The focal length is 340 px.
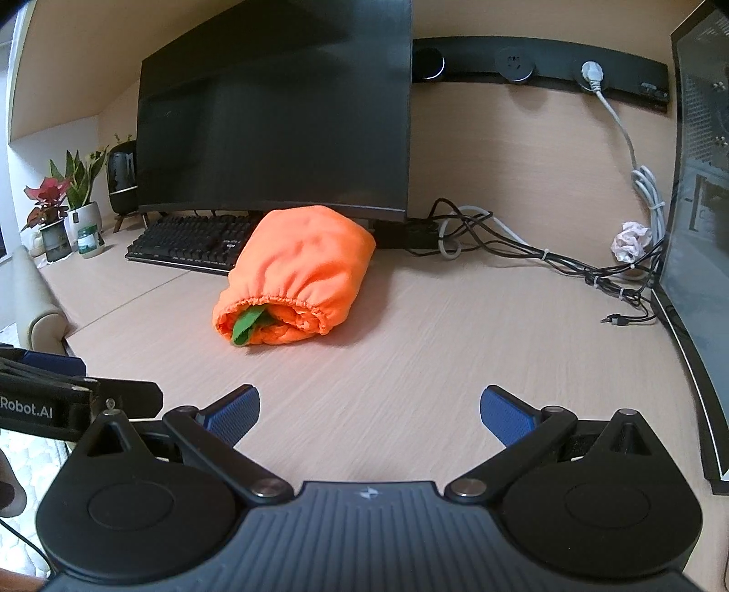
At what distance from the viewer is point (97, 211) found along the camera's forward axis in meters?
1.188

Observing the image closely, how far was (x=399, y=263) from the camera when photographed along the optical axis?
53.1 cm

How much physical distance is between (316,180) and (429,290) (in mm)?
215

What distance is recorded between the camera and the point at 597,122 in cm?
39.3

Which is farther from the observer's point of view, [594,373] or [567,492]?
[594,373]

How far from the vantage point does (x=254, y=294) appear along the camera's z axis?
11.80 inches

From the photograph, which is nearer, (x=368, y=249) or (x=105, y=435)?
(x=105, y=435)

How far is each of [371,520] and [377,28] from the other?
0.481m

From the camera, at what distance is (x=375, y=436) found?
23.7 centimetres

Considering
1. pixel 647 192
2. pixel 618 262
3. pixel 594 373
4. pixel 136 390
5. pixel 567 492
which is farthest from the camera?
pixel 618 262

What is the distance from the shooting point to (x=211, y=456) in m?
0.065

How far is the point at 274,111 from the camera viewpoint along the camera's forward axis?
0.431m

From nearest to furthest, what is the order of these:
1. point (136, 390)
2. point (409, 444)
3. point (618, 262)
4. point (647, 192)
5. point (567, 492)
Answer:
point (567, 492), point (136, 390), point (409, 444), point (647, 192), point (618, 262)

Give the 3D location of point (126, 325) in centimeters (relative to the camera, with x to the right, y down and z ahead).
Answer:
(-33.1, 2.0, 38.2)

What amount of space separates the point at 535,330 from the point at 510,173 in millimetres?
297

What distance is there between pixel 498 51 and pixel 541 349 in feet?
1.516

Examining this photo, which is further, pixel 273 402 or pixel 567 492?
pixel 273 402

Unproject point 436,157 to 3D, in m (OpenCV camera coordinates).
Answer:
(0.121, -0.266, 0.538)

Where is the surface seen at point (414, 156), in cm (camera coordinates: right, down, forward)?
(8.4, -27.3, 55.1)

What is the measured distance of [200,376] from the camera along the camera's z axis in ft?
0.972

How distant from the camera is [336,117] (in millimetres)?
392

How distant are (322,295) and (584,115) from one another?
19.81 inches

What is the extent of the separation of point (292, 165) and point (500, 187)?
34.1cm
